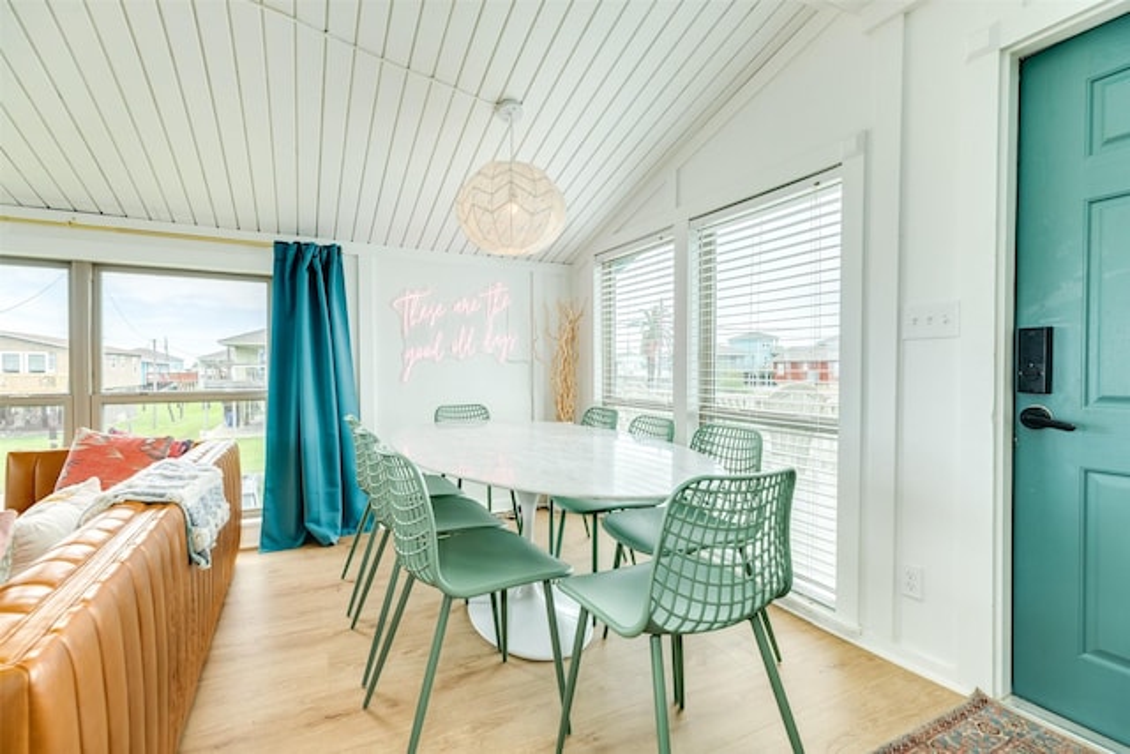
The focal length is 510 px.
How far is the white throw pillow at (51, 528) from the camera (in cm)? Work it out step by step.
Edges: (0, 575), (101, 492)
Real size ≈ 34.1 cm
Apparent size = √((101 − 0)² + (575 − 492)²) = 131 px
Depth = focal length × real size ÷ apparent size = 510 × 34.1 ÷ 131 = 132.8 cm
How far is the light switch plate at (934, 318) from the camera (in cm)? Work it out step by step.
Edges: (901, 322), (959, 319)
Real size ≈ 20.5 cm
Apparent size = √((959 − 901)² + (322 − 319)²) = 58 px
Depth = focal length × real size ÷ apparent size = 510 × 20.5 ÷ 58 = 180.3 cm
